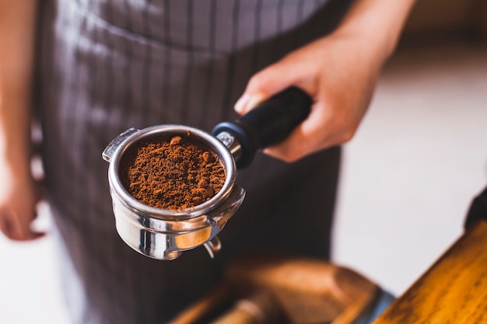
Query: Could you tell me the width of the black plastic handle near column 268, row 123? [cm] Roughly is fine. Answer in a sentence.
Result: The true width of the black plastic handle near column 268, row 123 is 3 centimetres.
Query: How far does the coffee grounds mound lie from the point of view of this shot? [cm] Roughly is fine. Answer in a sentence.
Result: The photo places the coffee grounds mound at a depth of 44 centimetres.
Query: What size is the coffee grounds mound along its longest edge? [cm] Roughly is fine. Answer in a sentence.
Result: A ruler laid along the coffee grounds mound would read about 6 centimetres.
Query: how far the black plastic handle near column 268, row 123 from the coffee grounds mound near column 171, row 172
[cm] Roughly is fine. Answer in a sentence.
Result: Measured point to point, the black plastic handle near column 268, row 123 and the coffee grounds mound near column 171, row 172 are 13 centimetres apart.
Query: Tell me how wide the metal rim is. [cm] Roughly is fine. Answer in a sentence.
Result: The metal rim is roughly 7 centimetres across.
Query: Which is further off, the metal rim or the black plastic handle near column 268, row 123? Answer in a sentence.
Result: Depth comparison of the metal rim and the black plastic handle near column 268, row 123: the farther is the black plastic handle.
